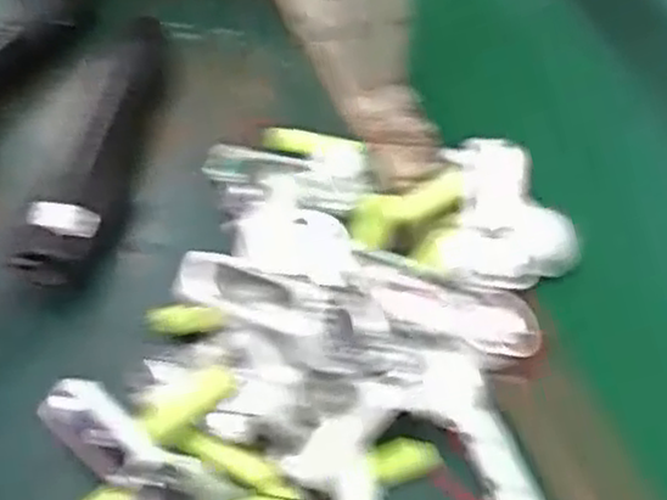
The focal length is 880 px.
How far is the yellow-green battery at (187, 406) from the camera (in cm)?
42.7
